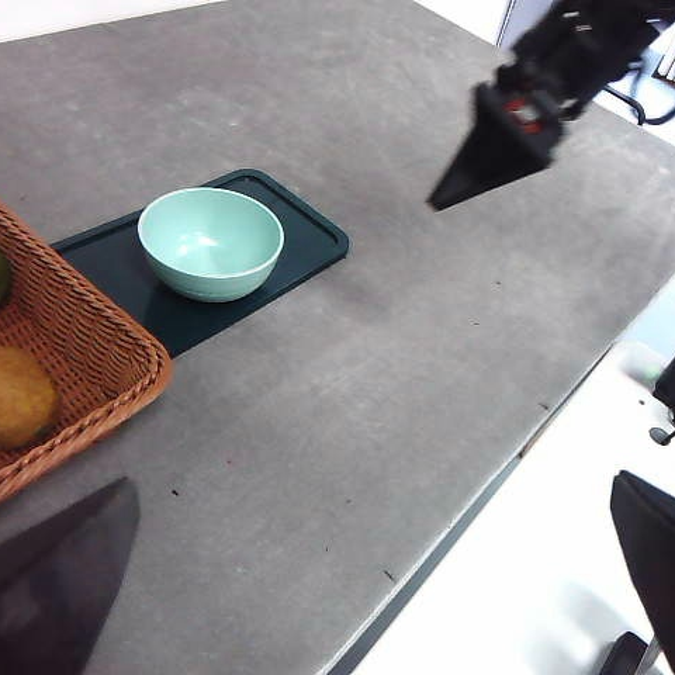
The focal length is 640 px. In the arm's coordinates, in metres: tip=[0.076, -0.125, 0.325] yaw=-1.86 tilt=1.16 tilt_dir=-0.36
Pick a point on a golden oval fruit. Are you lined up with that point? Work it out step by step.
Golden oval fruit: pixel (6, 398)
Where the gripper would land if lowered vertically: below the picture
Gap right in the picture ≈ -0.202 m
Gap up in the picture ≈ 0.198 m
Picture right, in the arm's axes = (cos(yaw), sin(yaw)) = (cos(-1.86), sin(-1.86)) = (-0.285, -0.958)
Picture up, in the arm's axes = (-sin(yaw), cos(yaw)) = (0.958, -0.285)
Move = gap right × picture right + gap up × picture up = -0.202 × (-0.285, -0.958) + 0.198 × (0.958, -0.285) = (0.247, 0.137) m
New position = tip + move = (0.076, -0.125) + (0.247, 0.137) = (0.323, 0.012) m
Length of the move = √(0.247² + 0.137²) = 0.282 m
Lined up (within 0.02 m)? 0.282 ≥ 0.02, so no
